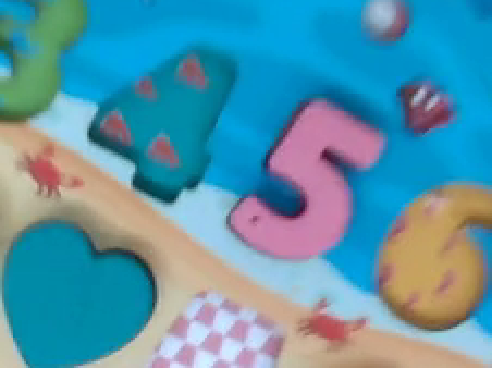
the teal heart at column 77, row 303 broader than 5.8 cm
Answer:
No
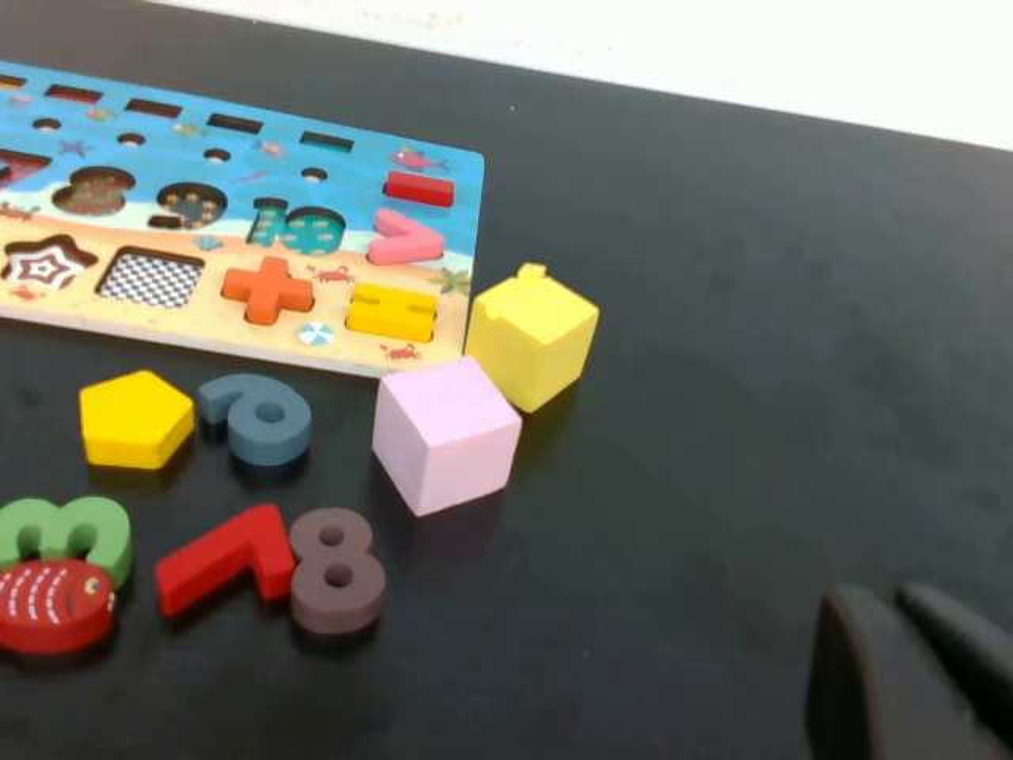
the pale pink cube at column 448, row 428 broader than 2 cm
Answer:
Yes
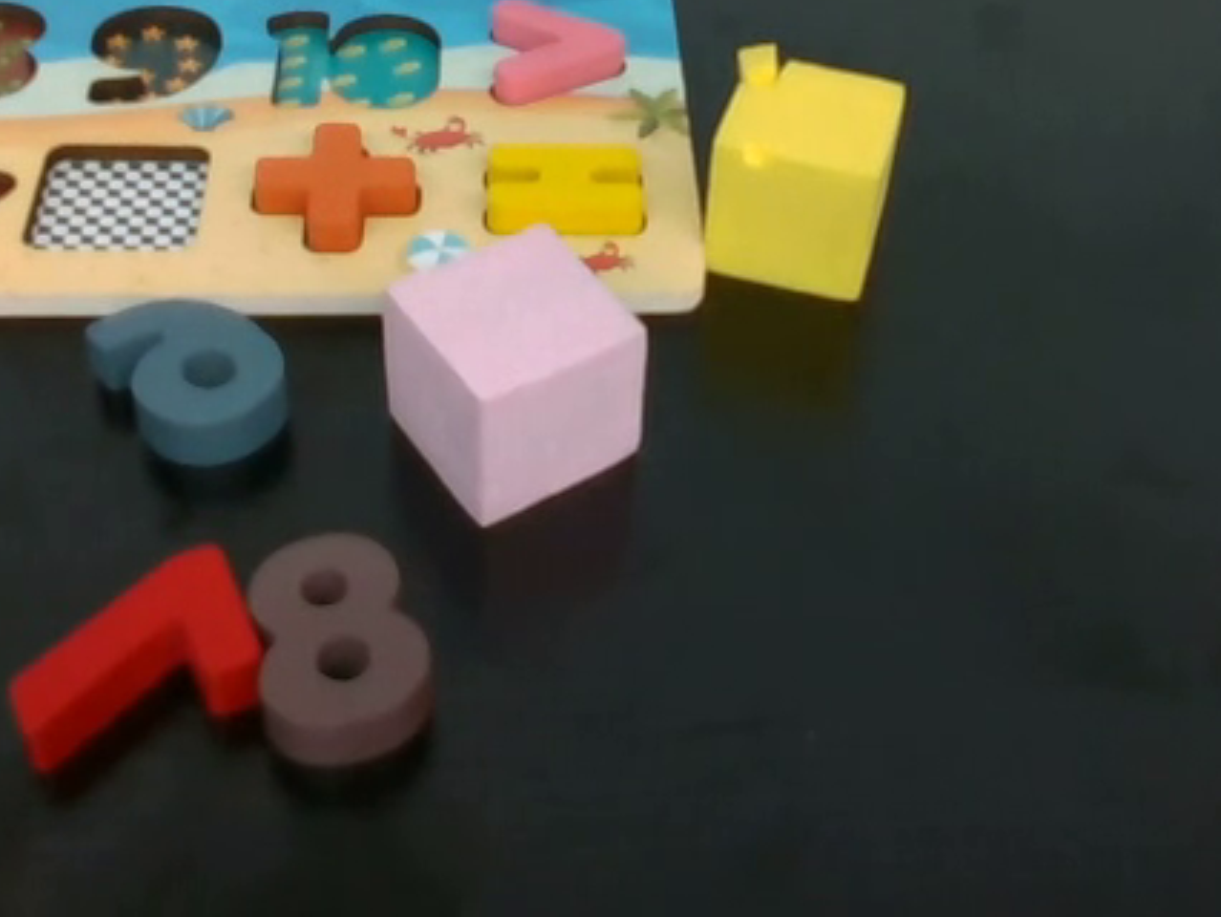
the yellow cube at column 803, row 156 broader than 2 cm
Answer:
Yes
